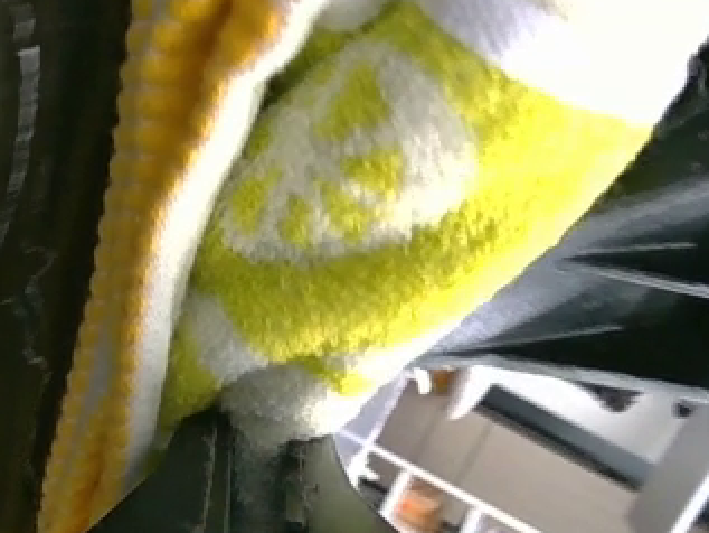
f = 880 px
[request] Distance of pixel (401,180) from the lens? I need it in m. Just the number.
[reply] 0.099
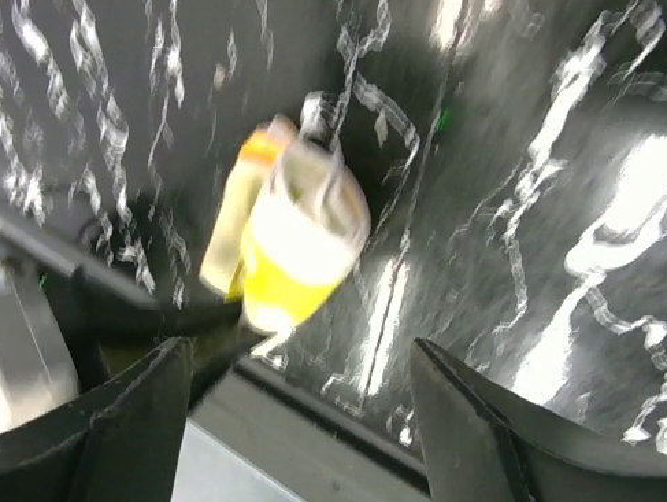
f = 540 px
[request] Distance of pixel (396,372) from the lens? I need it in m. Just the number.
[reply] 0.311
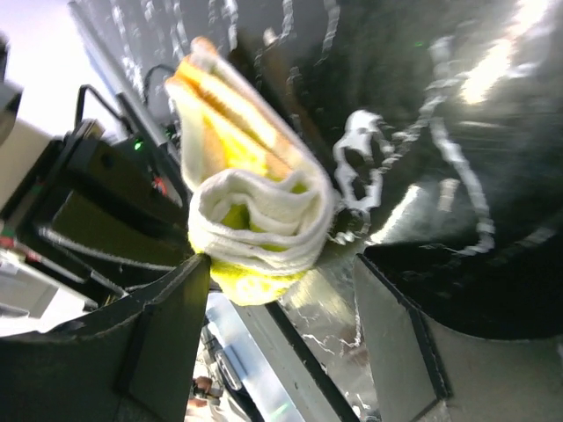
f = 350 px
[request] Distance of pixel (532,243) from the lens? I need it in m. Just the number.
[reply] 0.082
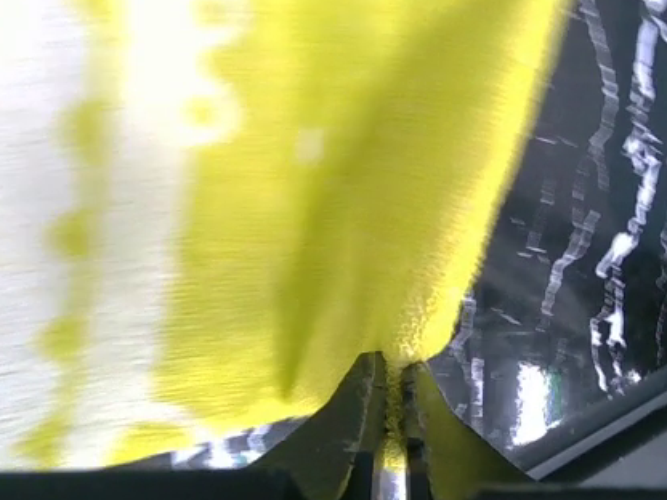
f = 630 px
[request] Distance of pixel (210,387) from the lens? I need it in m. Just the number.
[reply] 0.158
